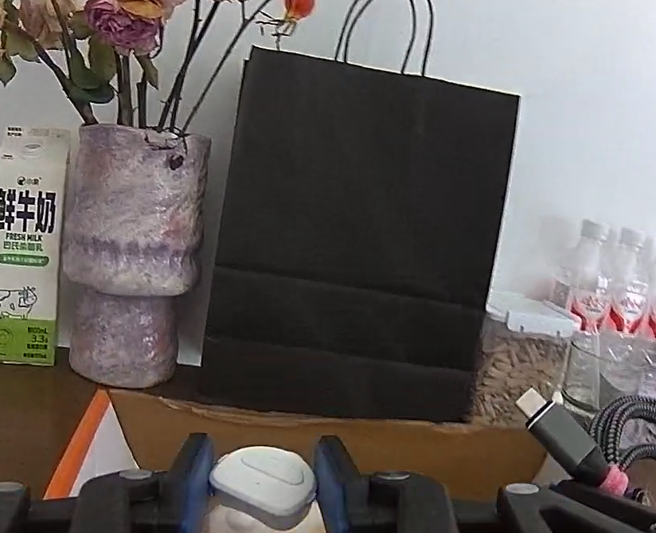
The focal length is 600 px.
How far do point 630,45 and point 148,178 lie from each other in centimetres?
59.5

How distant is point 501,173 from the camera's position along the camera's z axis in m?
0.529

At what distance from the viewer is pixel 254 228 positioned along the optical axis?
1.733ft

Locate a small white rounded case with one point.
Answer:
(263, 480)

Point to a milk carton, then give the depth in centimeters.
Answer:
[24, 255], 51.9 centimeters

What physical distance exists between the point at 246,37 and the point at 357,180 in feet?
0.660

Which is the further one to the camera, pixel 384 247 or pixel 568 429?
pixel 384 247

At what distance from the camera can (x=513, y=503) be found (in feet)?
0.296

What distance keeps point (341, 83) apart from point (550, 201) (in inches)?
11.82

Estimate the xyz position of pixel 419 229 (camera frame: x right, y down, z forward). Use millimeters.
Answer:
(85, -34, 542)

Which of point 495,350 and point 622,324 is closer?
point 495,350

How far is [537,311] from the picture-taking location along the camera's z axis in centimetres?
58.6

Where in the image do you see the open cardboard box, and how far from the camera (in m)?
(439,446), 0.402 m

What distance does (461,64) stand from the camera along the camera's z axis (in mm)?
630

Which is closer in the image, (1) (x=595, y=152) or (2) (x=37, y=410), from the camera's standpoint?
(2) (x=37, y=410)

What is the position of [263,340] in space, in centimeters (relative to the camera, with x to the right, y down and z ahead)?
(-5.9, 6.8, 54.2)

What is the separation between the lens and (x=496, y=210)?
53.4cm

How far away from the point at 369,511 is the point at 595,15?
72.2 centimetres

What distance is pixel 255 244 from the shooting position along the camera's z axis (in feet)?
1.740

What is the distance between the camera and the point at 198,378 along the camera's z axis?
1.766 feet

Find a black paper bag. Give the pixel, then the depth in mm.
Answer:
(350,247), 541 mm
